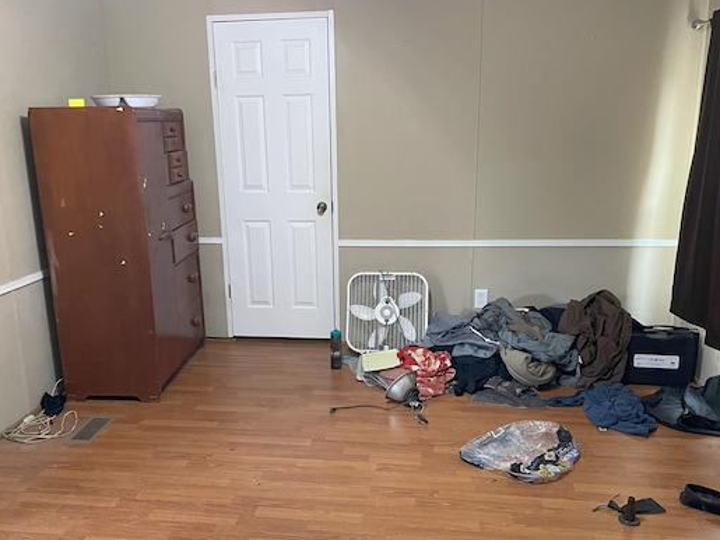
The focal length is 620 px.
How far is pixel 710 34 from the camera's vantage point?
353 cm

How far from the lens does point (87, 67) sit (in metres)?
3.78

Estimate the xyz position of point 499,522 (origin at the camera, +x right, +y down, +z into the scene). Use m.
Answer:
(0.53, 0.96, 2.36)

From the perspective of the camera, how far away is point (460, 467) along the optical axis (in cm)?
274

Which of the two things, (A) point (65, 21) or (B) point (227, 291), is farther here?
(B) point (227, 291)

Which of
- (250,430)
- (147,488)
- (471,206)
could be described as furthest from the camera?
(471,206)

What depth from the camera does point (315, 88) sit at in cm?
395

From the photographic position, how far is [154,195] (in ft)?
10.9

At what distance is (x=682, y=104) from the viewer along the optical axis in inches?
150

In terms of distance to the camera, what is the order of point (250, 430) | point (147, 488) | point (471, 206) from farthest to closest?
point (471, 206) → point (250, 430) → point (147, 488)

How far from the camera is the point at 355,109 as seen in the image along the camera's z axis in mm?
3943

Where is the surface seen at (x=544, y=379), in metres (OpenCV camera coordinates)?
(1.02, 0.61, 3.50)

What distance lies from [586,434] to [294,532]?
61.3 inches

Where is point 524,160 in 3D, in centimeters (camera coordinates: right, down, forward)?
(101, -67, 393)

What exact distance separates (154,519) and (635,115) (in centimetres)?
341

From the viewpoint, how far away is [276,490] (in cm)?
256

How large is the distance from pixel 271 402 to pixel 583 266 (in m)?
2.13

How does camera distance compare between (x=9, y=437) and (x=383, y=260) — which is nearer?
(x=9, y=437)

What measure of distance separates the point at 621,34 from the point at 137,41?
9.62ft

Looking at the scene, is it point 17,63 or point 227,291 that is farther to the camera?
point 227,291

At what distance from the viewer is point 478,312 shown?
3.88 metres

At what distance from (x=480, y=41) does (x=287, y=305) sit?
6.75 feet

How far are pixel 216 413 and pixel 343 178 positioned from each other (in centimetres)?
170
